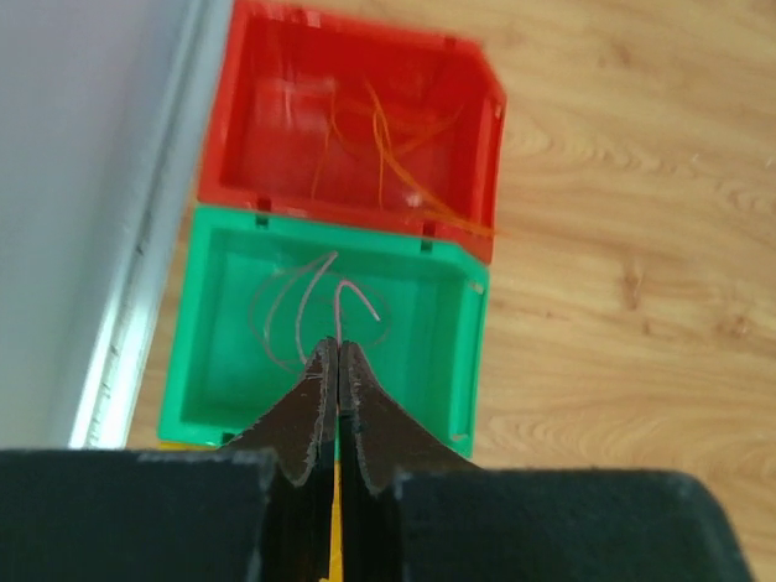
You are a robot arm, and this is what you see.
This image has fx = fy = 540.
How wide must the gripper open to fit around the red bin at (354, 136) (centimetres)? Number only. 11.7
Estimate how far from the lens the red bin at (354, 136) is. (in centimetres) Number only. 37.1
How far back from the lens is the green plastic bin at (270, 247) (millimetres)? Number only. 314
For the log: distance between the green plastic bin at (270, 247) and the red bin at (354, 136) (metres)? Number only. 0.111
